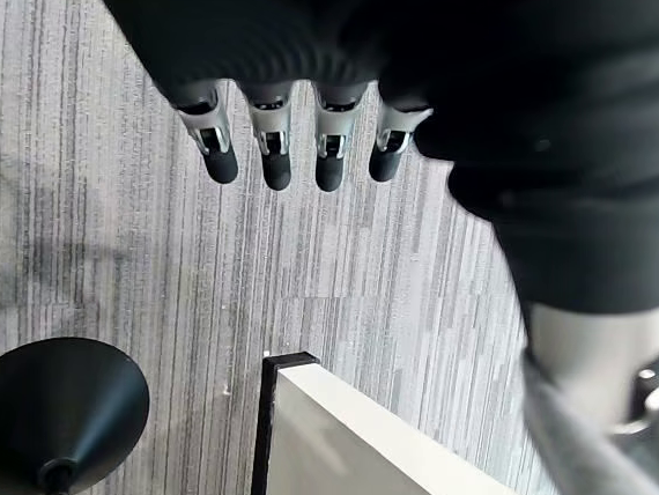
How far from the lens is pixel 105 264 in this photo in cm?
56.5

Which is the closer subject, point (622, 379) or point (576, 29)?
point (576, 29)

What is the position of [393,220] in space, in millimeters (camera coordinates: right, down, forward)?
(166, -69, 939)

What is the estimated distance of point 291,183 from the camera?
2.464 feet

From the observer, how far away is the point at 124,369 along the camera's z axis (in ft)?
1.90

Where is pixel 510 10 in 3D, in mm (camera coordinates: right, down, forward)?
(47, -62, 98)

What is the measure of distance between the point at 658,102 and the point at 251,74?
108 millimetres

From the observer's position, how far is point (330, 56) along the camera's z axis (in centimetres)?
7.2

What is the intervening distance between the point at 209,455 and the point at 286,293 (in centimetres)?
35.2

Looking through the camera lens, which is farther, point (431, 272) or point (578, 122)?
point (431, 272)

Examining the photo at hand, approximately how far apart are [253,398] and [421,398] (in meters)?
0.56

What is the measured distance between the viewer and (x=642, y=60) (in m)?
0.10

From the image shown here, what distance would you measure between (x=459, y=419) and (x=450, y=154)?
1.33 m

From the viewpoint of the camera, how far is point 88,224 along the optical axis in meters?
0.55

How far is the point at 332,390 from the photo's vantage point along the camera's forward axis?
25.30 inches

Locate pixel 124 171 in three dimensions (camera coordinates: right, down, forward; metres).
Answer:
(-0.320, -0.118, 0.569)

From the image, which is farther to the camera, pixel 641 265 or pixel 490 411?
pixel 490 411

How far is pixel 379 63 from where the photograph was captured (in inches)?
2.80

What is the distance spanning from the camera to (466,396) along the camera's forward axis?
1.22 metres

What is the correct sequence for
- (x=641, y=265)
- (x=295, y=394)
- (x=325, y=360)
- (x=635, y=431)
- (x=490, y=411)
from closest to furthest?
(x=641, y=265)
(x=635, y=431)
(x=295, y=394)
(x=325, y=360)
(x=490, y=411)

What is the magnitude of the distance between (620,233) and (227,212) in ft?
2.04

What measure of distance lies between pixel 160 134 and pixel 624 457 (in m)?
0.66

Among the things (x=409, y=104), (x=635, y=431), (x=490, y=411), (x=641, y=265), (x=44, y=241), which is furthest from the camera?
(x=490, y=411)
